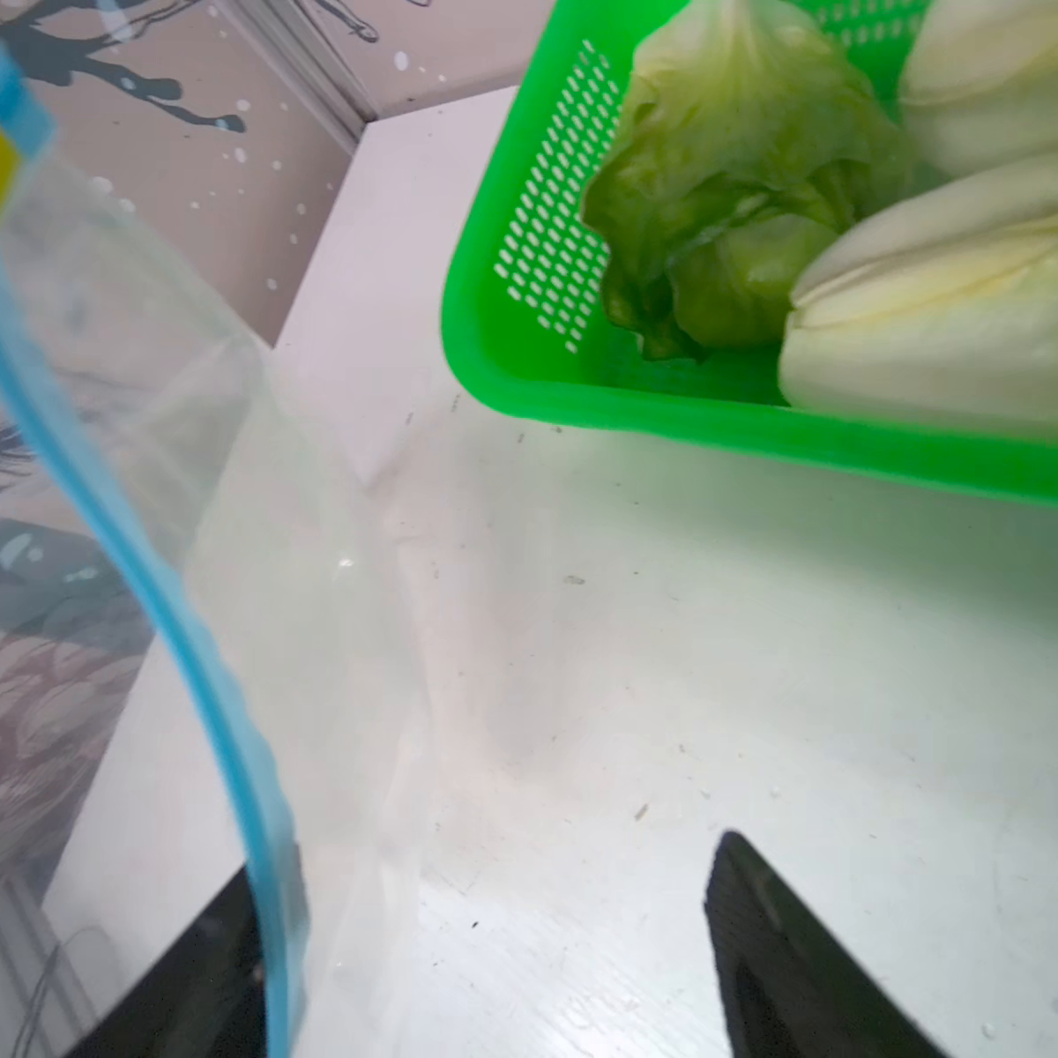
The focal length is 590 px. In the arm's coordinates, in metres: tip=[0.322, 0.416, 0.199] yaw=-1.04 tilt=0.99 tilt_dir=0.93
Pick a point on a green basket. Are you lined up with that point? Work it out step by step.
Green basket: at (539, 354)
Going straight down, the gripper lands at: (735, 829)
Error right in the picture: about -0.060 m
Error up in the picture: about 0.212 m
Picture right, in the arm's axes = (cos(yaw), sin(yaw)) = (cos(-1.04), sin(-1.04)) = (0.506, -0.862)
Picture up, in the arm's axes = (-sin(yaw), cos(yaw)) = (0.862, 0.506)
Move = error right * picture right + error up * picture up = -0.060 * (0.506, -0.862) + 0.212 * (0.862, 0.506) = (0.152, 0.159) m
Target = tip + move = (0.322, 0.416) + (0.152, 0.159) = (0.474, 0.575) m
Length of the move = sqrt(0.152^2 + 0.159^2) = 0.220 m
Lined up (within 0.02 m)? 0.220 >= 0.02, so no
